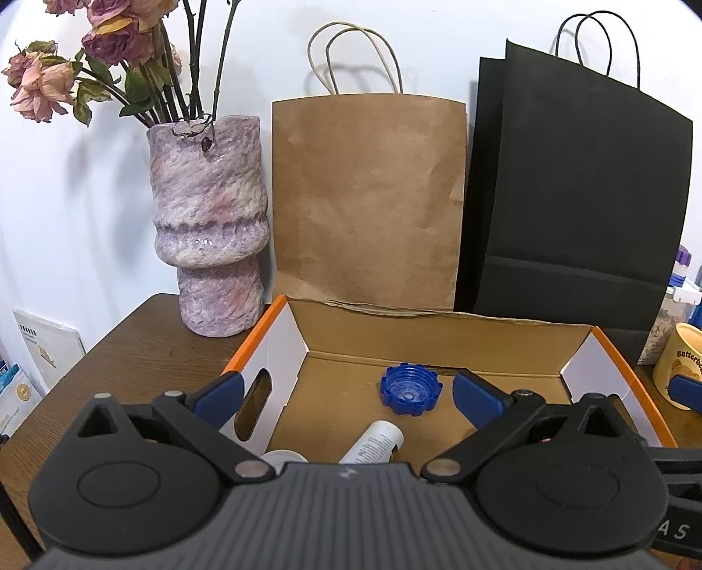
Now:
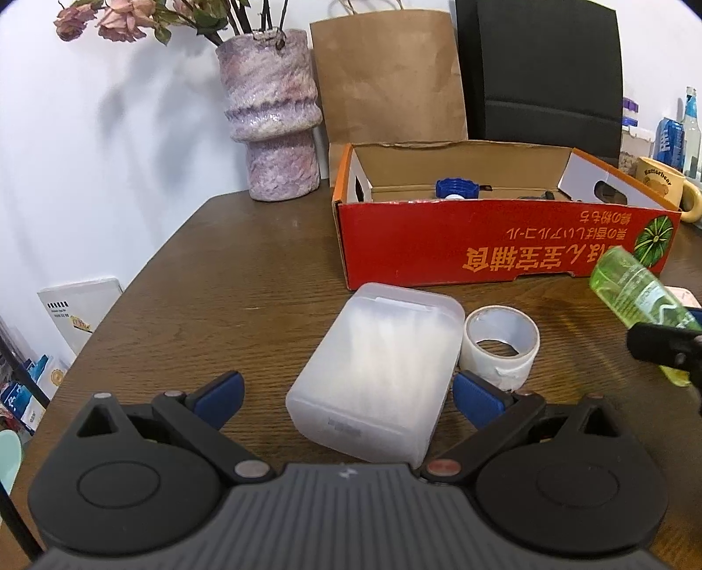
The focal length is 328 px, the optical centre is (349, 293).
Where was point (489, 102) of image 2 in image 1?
[491, 259]
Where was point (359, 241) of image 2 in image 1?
hidden
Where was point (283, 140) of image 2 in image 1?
[210, 269]
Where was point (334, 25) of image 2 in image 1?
[304, 107]
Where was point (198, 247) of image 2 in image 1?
[103, 386]
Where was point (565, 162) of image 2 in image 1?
[578, 343]
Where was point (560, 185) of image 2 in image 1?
[563, 371]
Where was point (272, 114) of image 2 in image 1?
[192, 239]
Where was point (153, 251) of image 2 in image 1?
[108, 321]
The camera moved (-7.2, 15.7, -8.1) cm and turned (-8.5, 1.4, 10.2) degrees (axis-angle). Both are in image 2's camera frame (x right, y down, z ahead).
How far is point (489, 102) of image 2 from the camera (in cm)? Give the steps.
In image 1: (491, 259)
Lens distortion: too large to triangulate
Depth by eye ≈ 34.7 cm
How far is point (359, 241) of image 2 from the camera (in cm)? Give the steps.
In image 1: hidden, so can't triangulate
Depth by eye ≈ 22.0 cm
